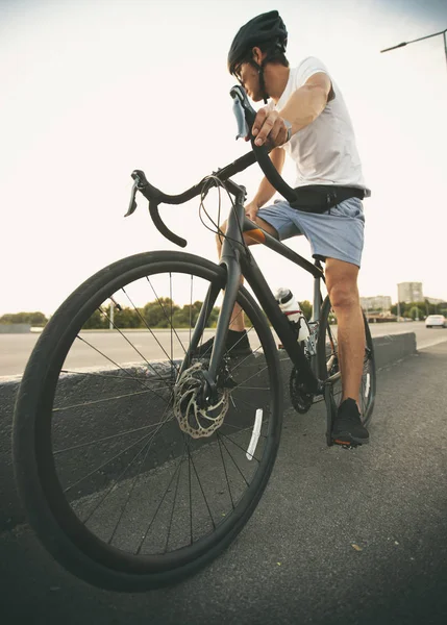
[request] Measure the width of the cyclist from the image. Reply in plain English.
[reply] Side to side, the width of the cyclist is about 0.5 m.
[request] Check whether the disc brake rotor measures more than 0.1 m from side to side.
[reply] yes
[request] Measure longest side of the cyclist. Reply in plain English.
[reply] The physical length of the cyclist comes to roughly 1.6 m.
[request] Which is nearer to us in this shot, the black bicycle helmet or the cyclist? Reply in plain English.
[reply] Of the black bicycle helmet and the cyclist, nearest the camera position is the black bicycle helmet.
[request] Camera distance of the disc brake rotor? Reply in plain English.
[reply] The camera is separated from the disc brake rotor by 1.1 m.
